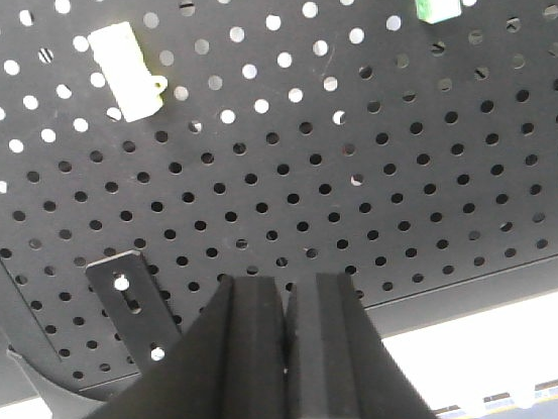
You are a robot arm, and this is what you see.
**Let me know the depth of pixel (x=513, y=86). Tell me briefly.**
In this image, the depth of pixel (x=513, y=86) is roughly 21 centimetres.

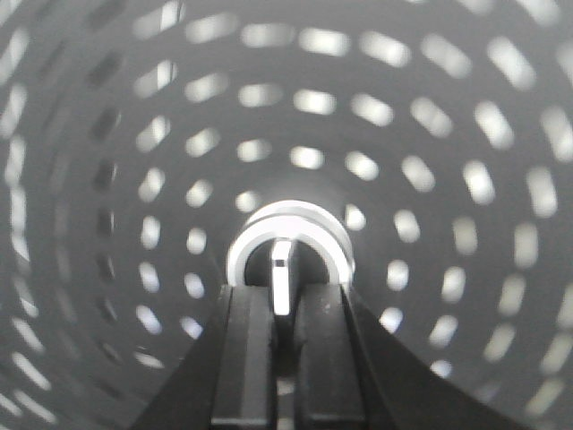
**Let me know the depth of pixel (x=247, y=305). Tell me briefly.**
In this image, the depth of pixel (x=247, y=305) is roughly 10 centimetres.

